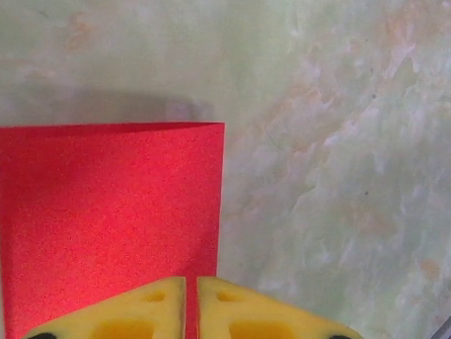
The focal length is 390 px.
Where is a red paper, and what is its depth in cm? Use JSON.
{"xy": [109, 207], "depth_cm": 14.0}
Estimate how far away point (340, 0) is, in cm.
24.5
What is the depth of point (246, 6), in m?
0.20
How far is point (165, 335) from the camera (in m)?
0.07
